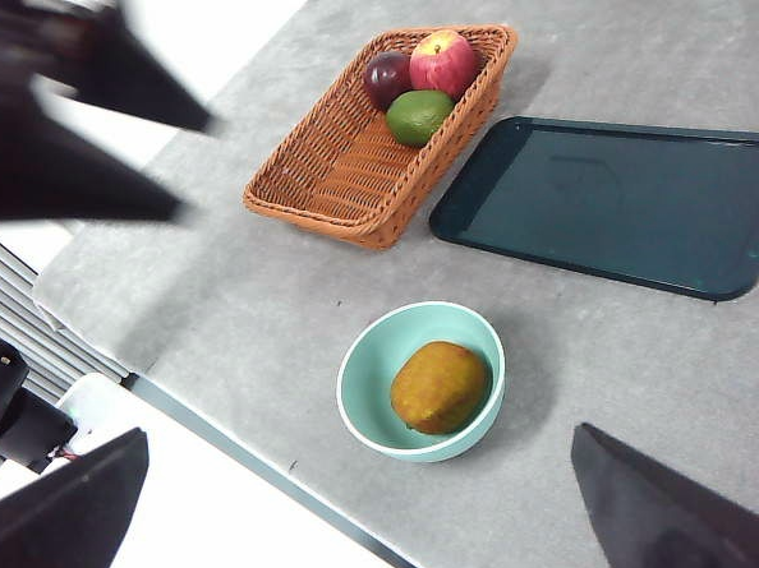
In a straight line, how far is the bowl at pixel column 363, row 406 from the fingertips in mm? -> 299 mm.
In which direction and by how much should the end effector translate sideways to align with the dark plate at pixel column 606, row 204 in mm? -> 205 mm right.
Would the gripper still be short of the dark plate after advancing 600 mm in the direction it points? Return a boolean. -> False
